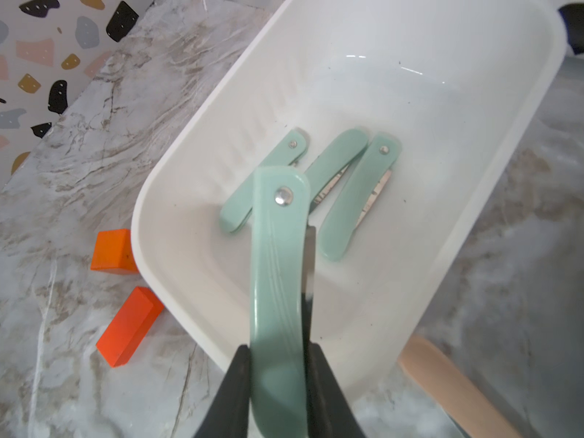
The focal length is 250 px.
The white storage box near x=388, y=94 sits 21.0cm from the camera.
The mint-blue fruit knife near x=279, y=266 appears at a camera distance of 9.3cm.
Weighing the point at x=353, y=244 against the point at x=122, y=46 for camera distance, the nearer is the point at x=353, y=244.
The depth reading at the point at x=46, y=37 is 31.1cm.
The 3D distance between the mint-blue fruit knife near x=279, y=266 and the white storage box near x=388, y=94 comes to 18.4cm.
